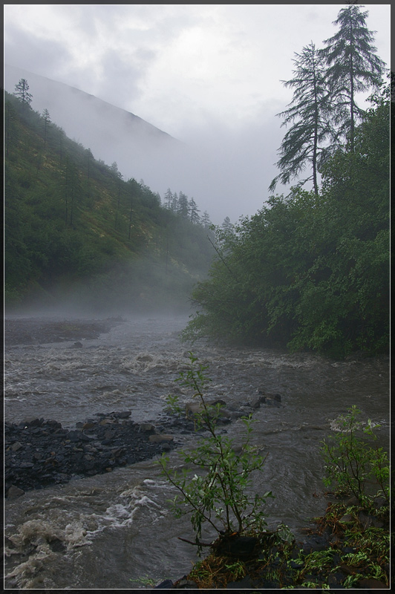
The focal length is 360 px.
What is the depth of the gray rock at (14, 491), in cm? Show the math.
Endpoints: (8, 488), (22, 495)
Actual size ≈ 23.0 cm
Size in the image = √((22 − 8)² + (495 − 488)²) = 16 px
Distance from the camera = focal length × actual size ÷ size in the image = 360 × 23.0 ÷ 16 = 517.5 cm
